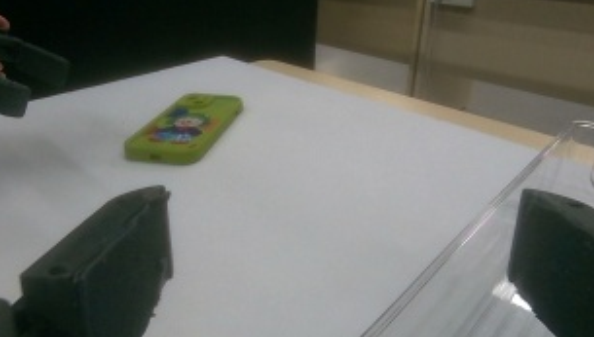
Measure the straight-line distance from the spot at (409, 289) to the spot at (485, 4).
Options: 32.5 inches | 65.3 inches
65.3 inches
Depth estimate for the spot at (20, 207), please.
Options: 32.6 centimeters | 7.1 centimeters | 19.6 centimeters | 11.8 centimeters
32.6 centimeters
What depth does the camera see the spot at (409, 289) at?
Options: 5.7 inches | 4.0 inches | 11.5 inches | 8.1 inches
5.7 inches
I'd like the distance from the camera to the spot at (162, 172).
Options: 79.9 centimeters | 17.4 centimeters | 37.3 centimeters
37.3 centimeters
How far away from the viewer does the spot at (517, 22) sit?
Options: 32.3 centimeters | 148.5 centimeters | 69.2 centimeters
148.5 centimeters
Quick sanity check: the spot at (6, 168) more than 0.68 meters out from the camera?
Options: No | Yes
No
